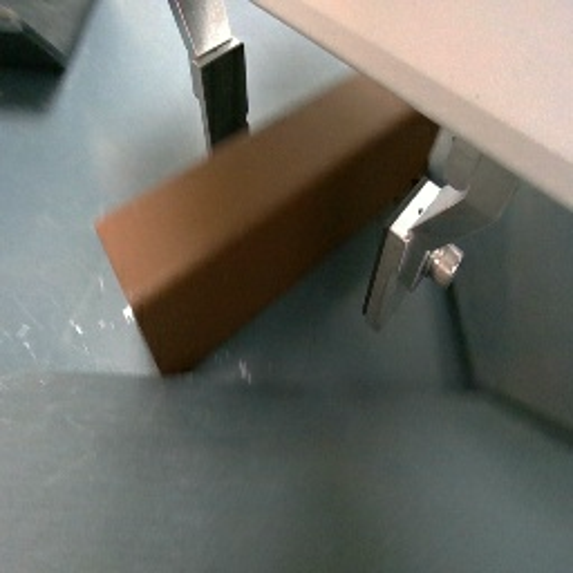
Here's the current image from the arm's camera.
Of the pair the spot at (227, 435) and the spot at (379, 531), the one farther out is the spot at (227, 435).
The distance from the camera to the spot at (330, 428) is 4 inches.
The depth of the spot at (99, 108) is 8 inches.
